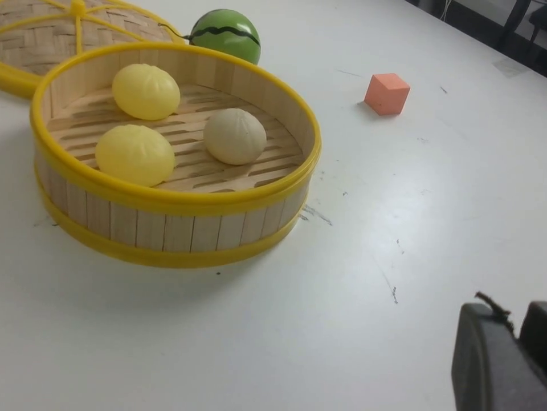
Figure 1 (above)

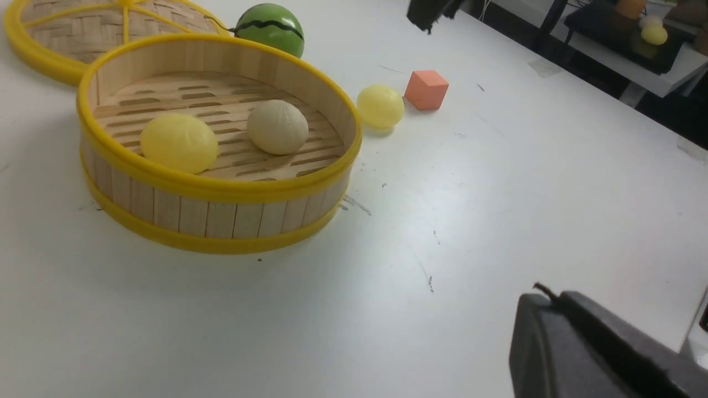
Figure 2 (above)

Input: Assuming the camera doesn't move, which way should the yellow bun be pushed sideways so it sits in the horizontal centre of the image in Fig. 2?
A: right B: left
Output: A
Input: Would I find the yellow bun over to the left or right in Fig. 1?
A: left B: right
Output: A
